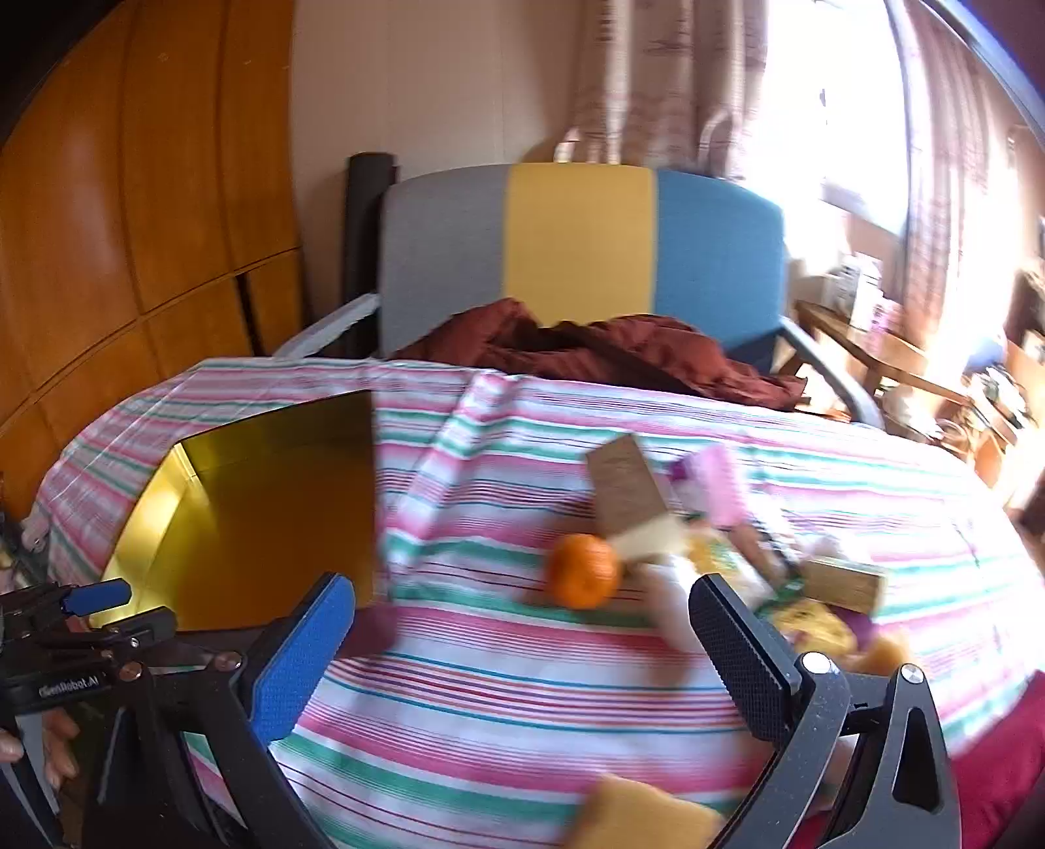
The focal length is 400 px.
### Farther one, the tabletop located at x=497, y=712 or the orange?
the orange

### Grasp planning: width of the orange in cm?
5.2 centimetres

